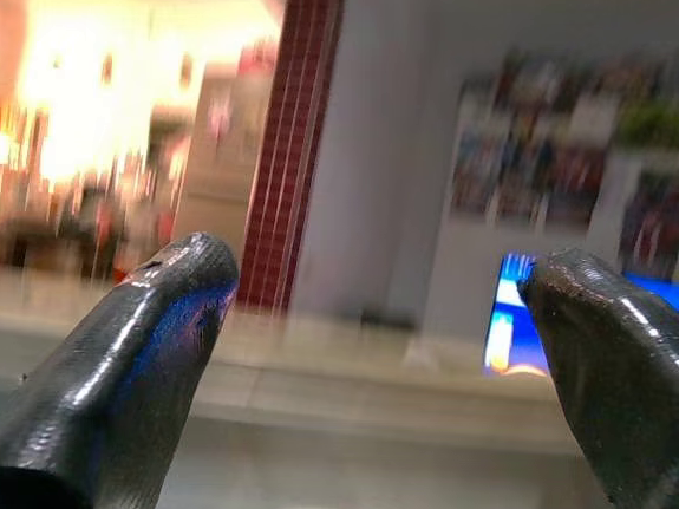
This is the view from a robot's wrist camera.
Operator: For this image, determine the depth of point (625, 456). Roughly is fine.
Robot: 7 cm
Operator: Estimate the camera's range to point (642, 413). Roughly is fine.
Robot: 7 cm
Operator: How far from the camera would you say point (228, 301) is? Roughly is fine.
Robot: 10 cm
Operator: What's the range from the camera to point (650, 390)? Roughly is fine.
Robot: 7 cm
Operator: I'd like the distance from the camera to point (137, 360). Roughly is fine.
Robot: 6 cm
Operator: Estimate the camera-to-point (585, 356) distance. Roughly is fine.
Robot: 8 cm
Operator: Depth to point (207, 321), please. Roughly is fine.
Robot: 9 cm
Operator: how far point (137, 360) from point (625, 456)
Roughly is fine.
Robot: 7 cm
